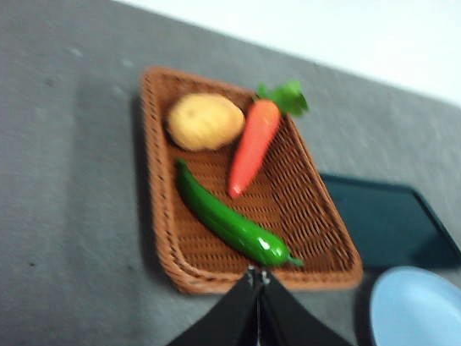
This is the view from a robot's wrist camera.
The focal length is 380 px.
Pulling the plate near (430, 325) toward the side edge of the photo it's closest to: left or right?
right
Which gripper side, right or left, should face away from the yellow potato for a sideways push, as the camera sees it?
right
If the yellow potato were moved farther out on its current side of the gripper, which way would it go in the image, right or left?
left
